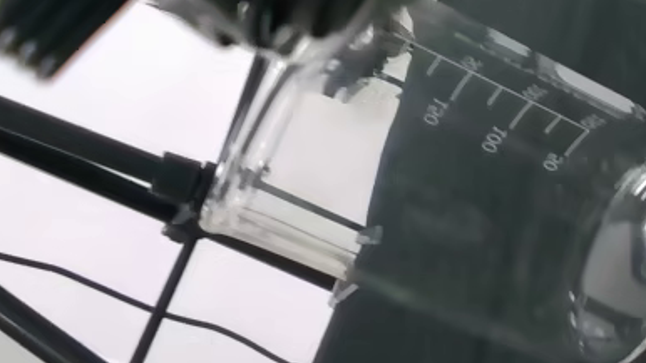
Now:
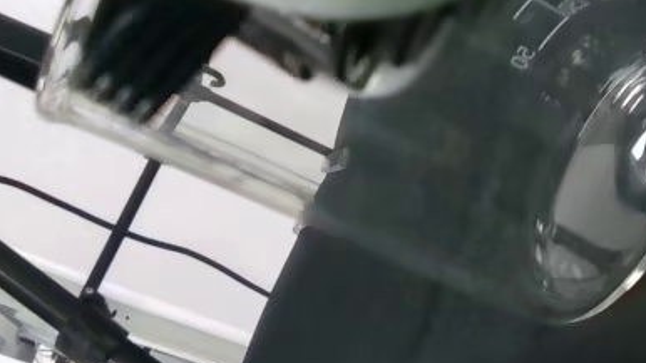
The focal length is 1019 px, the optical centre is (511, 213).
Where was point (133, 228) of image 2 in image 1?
[171, 309]
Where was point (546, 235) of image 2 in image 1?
[578, 303]
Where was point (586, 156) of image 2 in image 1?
[607, 238]
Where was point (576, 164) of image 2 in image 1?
[599, 245]
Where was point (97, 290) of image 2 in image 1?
out of view
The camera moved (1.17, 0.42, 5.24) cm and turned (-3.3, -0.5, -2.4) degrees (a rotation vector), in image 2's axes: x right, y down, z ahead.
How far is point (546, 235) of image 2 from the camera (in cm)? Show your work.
Same point in image 1: (578, 303)
Lens distortion: small
Corrected for the turn = (578, 303) rotated by (3.3, 0.5, 2.4) degrees = (584, 247)
Shift in x = 584 - 546 = 38 px
Pixels from centre = 584 - 511 = 73 px
Depth = (focal length · move right - pixels from centre · move ahead) / shift = (1019 · 1.17 - 73 · 5.24) / 38 = (1192.23 - 382.52) / 38 = 809.71 / 38 = 21.3 cm
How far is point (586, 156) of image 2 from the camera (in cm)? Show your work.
Same point in image 1: (607, 238)
Lens distortion: small
Corrected for the turn = (607, 238) rotated by (3.3, 0.5, 2.4) degrees = (616, 183)
Shift in x = 616 - 586 = 30 px
Pixels from centre = 616 - 511 = 105 px
Depth = (focal length · move right - pixels from centre · move ahead) / shift = (1019 · 1.17 - 105 · 5.24) / 30 = (1192.23 - 550.2) / 30 = 642.03 / 30 = 21.4 cm
